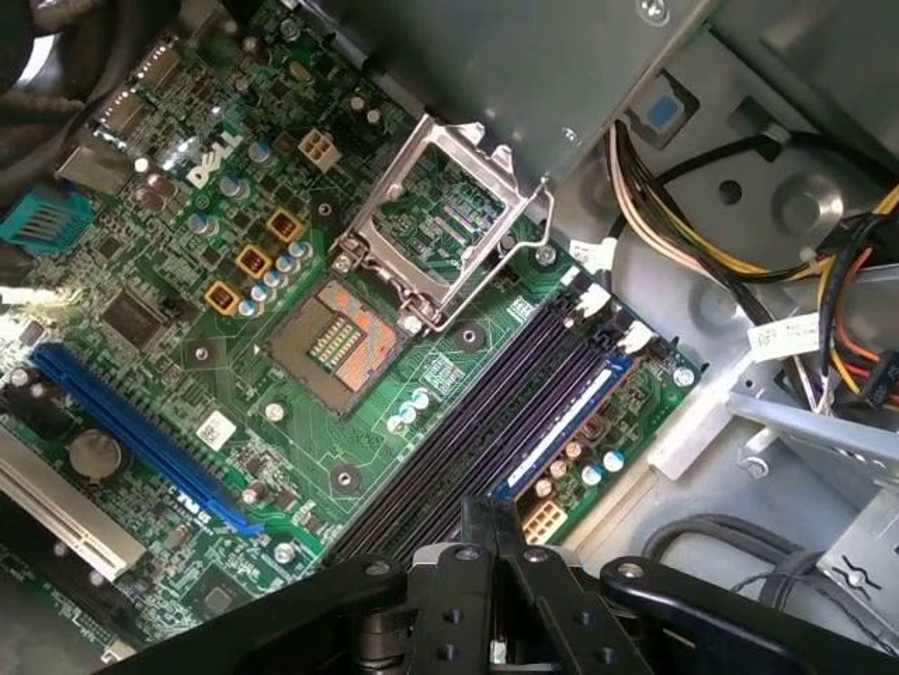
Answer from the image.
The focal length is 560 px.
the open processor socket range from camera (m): 0.218
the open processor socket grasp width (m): 0.041
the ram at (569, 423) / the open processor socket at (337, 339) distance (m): 0.094
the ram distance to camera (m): 0.192
